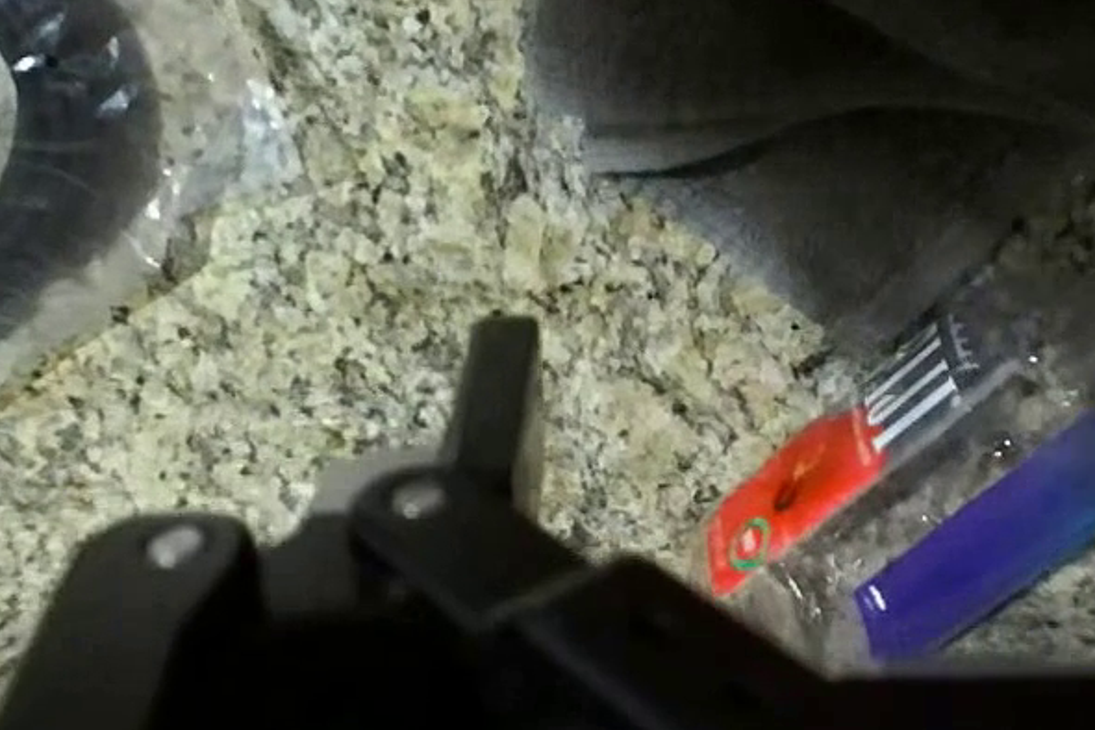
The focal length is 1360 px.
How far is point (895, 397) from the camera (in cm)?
37.7
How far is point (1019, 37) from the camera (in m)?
0.32
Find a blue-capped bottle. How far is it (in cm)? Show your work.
Position in the image: (997, 453)
Edge pixels: (913, 331), (1079, 551)
Apparent span = √((1079 − 913)² + (551 − 331)²) = 276 px
Physical span ≈ 7.5 cm
Depth = focal length × physical span ÷ apparent span = 1360 × 7.5 ÷ 276 = 37.0 cm
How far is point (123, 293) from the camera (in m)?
0.42
